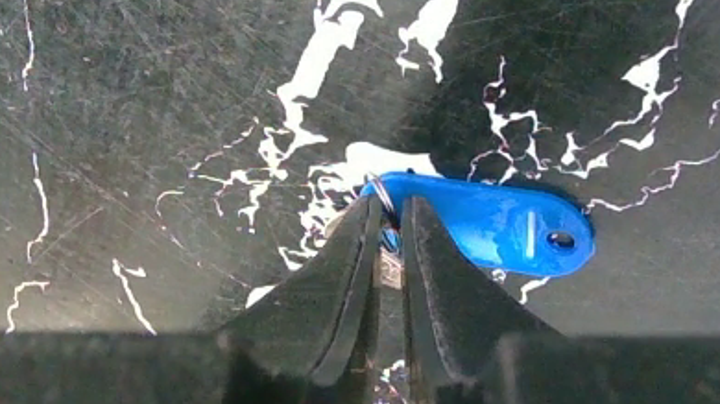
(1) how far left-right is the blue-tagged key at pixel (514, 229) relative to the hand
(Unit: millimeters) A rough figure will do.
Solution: right: 25
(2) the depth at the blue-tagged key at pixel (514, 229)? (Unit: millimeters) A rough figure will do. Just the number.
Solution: 145
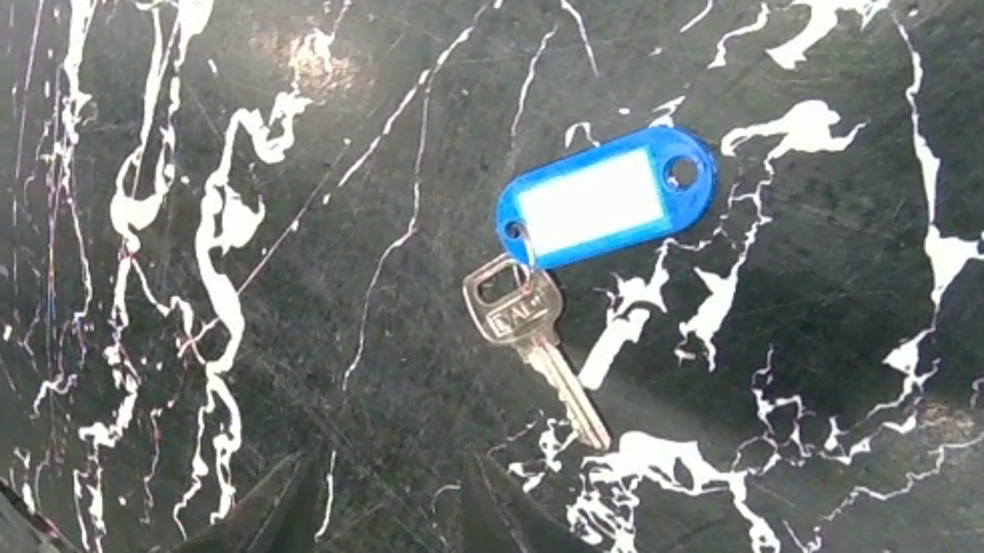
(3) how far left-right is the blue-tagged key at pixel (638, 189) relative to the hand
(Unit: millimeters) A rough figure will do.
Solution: right: 52
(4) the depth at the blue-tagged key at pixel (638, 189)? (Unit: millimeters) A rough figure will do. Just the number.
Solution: 162
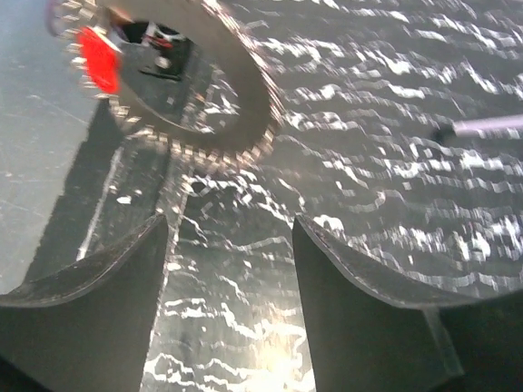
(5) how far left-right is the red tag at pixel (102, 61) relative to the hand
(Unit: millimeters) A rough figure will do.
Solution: left: 70
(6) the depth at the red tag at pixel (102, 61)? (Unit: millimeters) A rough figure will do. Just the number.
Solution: 192
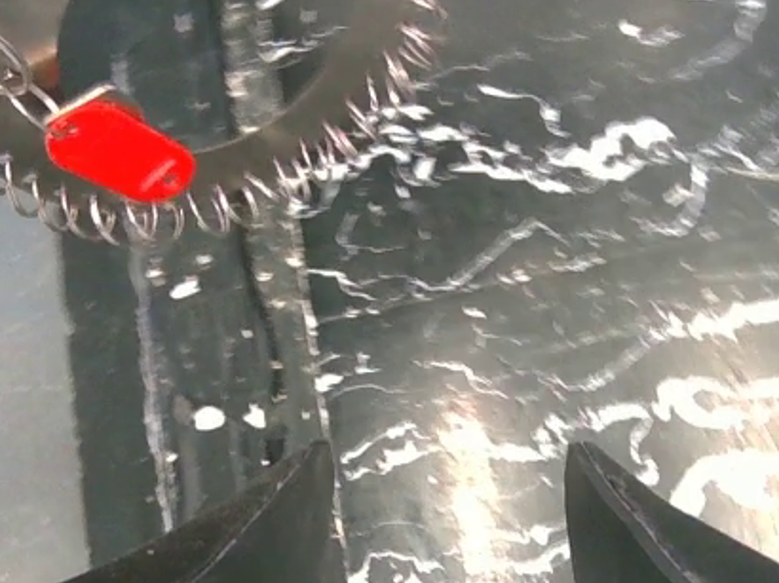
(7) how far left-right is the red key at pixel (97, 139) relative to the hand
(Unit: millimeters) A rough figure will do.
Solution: left: 89
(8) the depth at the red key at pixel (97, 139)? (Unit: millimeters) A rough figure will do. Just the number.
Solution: 187
